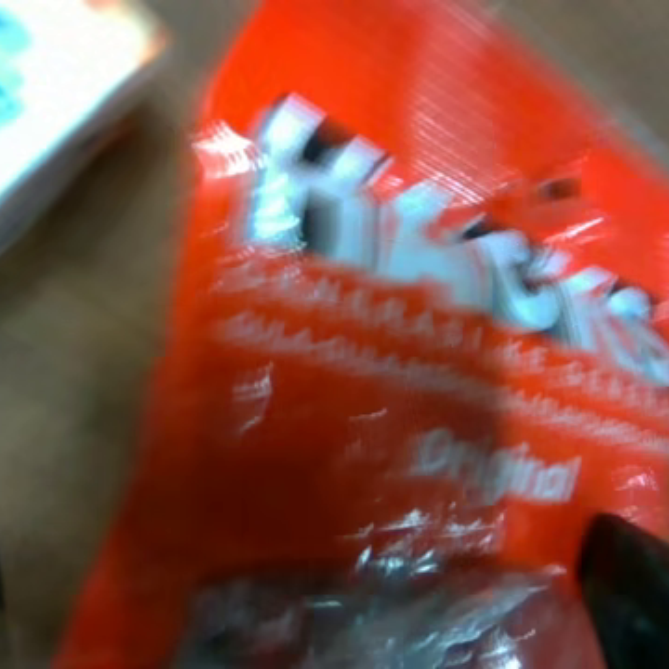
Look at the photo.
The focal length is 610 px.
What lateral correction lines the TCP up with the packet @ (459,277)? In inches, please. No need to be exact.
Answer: 1 right
